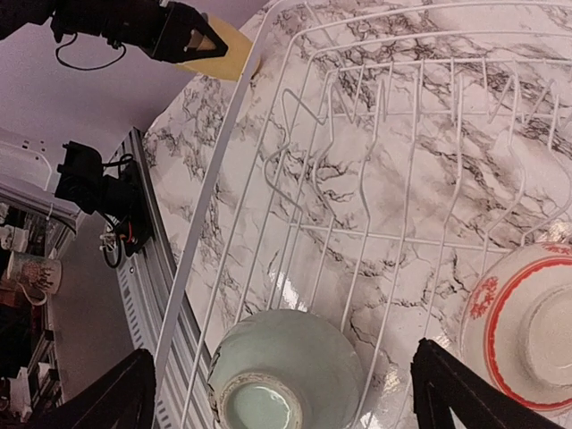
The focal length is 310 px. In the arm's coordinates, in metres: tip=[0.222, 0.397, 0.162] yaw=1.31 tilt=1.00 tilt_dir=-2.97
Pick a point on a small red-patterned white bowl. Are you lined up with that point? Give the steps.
Small red-patterned white bowl: pixel (517, 317)
Spot straight below the gripper: (387, 346)
Error right in the image ≈ 0.088 m
Error up in the image ≈ 0.007 m
Image right, in the arm's axes = (cos(yaw), sin(yaw)) = (cos(1.31), sin(1.31)) = (0.258, 0.966)
Image up, in the arm's axes = (-sin(yaw), cos(yaw)) = (-0.966, 0.258)
Move = error right × image right + error up × image up = 0.088 × (0.258, 0.966) + 0.007 × (-0.966, 0.258) = (0.016, 0.087) m
Goal = tip + move = (0.222, 0.397) + (0.016, 0.087) = (0.238, 0.484) m
Distance to move = √(0.016² + 0.087²) = 0.088 m
Lined up (within 0.02 m)? 0.088 ≥ 0.02, so no
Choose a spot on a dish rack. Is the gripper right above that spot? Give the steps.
Dish rack: pixel (376, 98)
Spot straight below the gripper: (387, 346)
Error right in the image ≈ 0.025 m (measured in the arm's xy plane; from this camera angle, the point appears left of the landing spot)
Error up in the image ≈ 0.224 m
Image right, in the arm's axes = (cos(yaw), sin(yaw)) = (cos(1.31), sin(1.31)) = (0.258, 0.966)
Image up, in the arm's axes = (-sin(yaw), cos(yaw)) = (-0.966, 0.258)
Move = error right × image right + error up × image up = 0.025 × (0.258, 0.966) + 0.224 × (-0.966, 0.258) = (-0.210, 0.082) m
Goal = tip + move = (0.222, 0.397) + (-0.210, 0.082) = (0.012, 0.479) m
Distance to move = √((-0.210)² + 0.082²) = 0.225 m
Lined up (within 0.02 m)? 0.225 ≥ 0.02, so no
